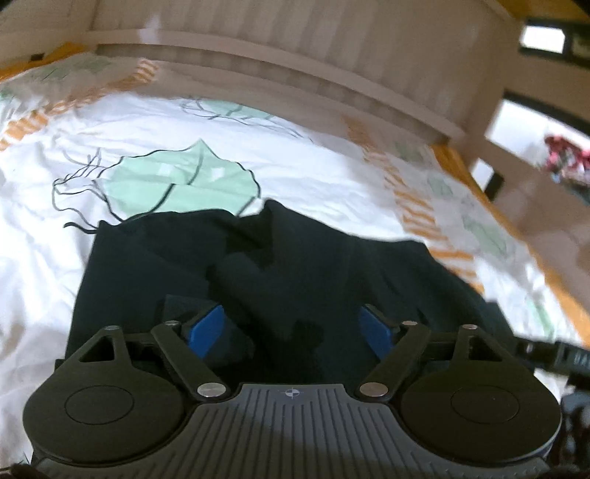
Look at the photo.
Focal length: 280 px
**how far away is the white leaf-printed duvet at <155, 133> from the camera in this shot
Use inches. Roughly is fine. Return JSON.**
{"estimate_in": 17}

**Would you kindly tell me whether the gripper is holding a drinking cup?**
No, the gripper is not holding a drinking cup.

**Of the two, the spot at <191, 282> and the spot at <482, 401>, which is closest to the camera? Return JSON.**
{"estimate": "spot at <482, 401>"}

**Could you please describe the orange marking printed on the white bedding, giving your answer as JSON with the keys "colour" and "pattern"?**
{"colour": "orange", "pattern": "stripes"}

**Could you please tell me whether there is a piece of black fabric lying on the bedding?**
Yes, a piece of black fabric is lying on the bedding.

